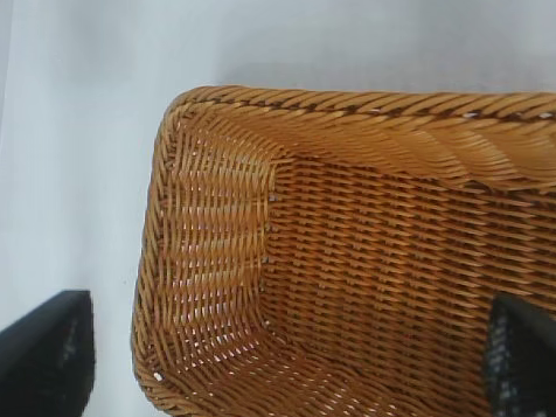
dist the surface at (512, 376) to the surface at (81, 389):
0.08 m
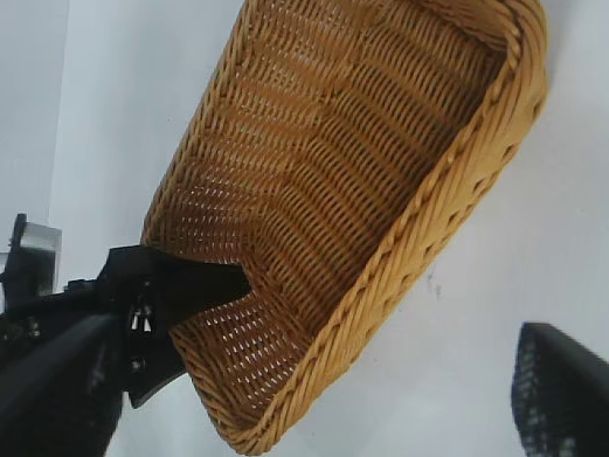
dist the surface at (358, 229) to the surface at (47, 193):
0.55 m
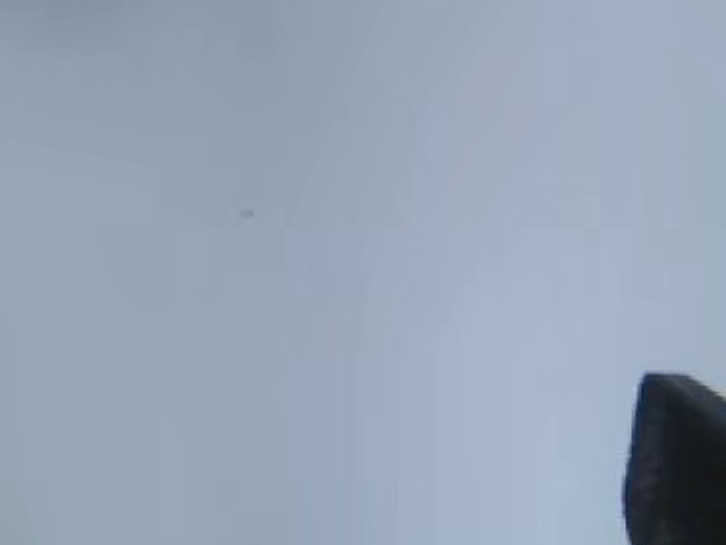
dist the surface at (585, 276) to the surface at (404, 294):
0.06 m
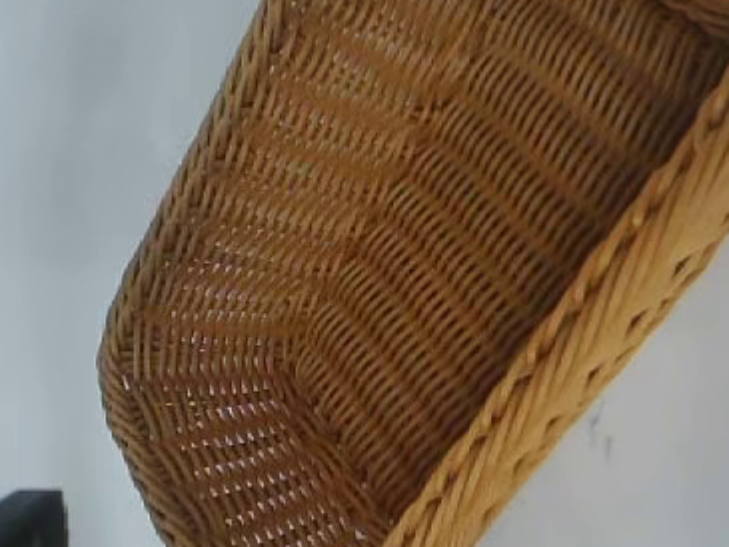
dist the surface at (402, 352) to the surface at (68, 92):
0.34 m
